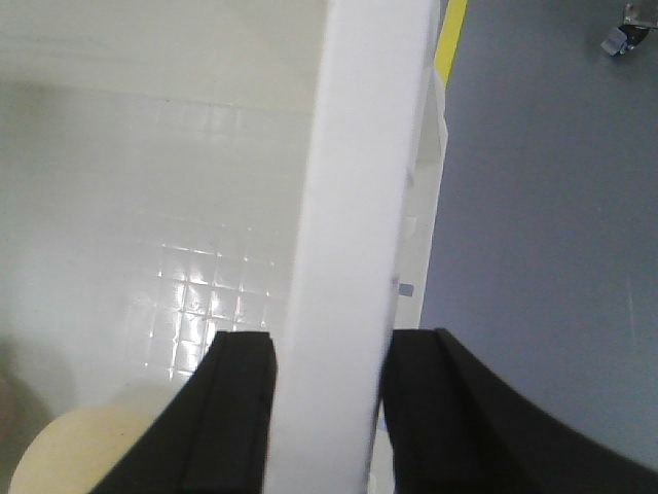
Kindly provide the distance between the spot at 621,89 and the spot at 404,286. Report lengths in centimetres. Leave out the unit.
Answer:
119.8
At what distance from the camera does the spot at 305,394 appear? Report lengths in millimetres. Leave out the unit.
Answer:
88
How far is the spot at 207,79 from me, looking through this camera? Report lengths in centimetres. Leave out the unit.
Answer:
29.4
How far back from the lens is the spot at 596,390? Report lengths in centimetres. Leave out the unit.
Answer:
107.0
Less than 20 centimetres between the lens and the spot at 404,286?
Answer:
No.
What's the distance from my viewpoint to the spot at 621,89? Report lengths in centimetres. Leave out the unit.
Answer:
119.4
